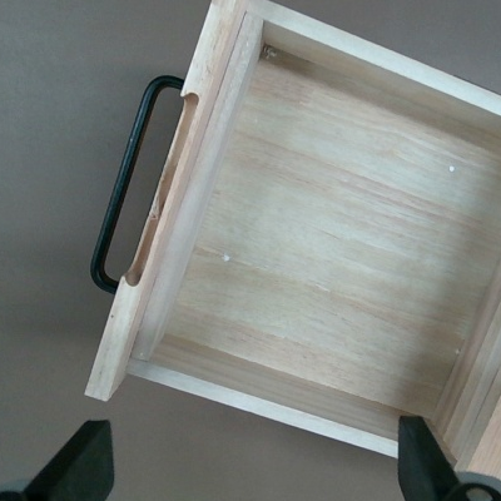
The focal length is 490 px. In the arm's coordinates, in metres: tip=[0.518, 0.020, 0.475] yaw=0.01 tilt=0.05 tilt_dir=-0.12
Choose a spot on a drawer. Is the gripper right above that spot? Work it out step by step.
Drawer: pixel (363, 216)
Spot straight below the gripper: (257, 254)
Offset right in the picture ≈ 0.094 m
Offset up in the picture ≈ 0.033 m
Picture right, in the arm's axes = (cos(yaw), sin(yaw)) = (cos(0.01), sin(0.01)) = (1.000, 0.010)
Picture up, in the arm's axes = (-sin(yaw), cos(yaw)) = (-0.010, 1.000)
Move = offset right * picture right + offset up * picture up = 0.094 * (1.000, 0.010) + 0.033 * (-0.010, 1.000) = (0.094, 0.034) m
Goal = tip + move = (0.518, 0.020) + (0.094, 0.034) = (0.612, 0.054) m
Length of the move = sqrt(0.094^2 + 0.034^2) = 0.100 m
Lined up (within 0.02 m)? 0.100 >= 0.02, so no
